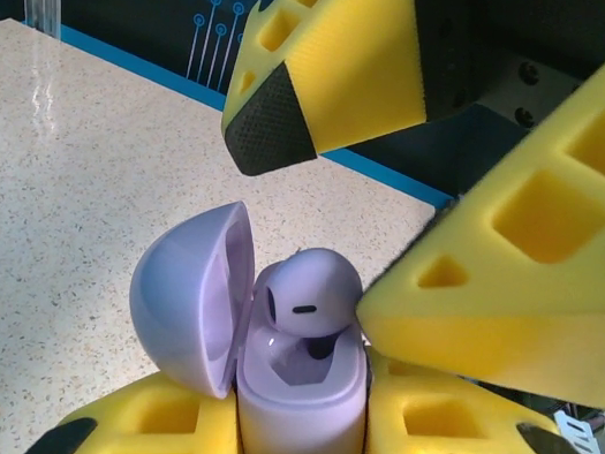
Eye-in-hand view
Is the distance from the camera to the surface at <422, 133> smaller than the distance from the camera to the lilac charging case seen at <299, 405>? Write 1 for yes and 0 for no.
0
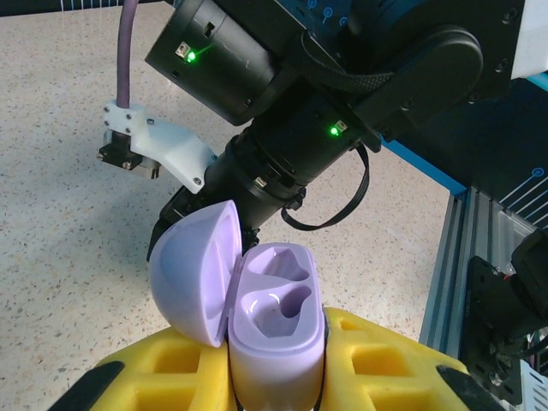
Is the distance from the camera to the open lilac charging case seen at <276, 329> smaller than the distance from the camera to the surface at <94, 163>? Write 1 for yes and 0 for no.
1
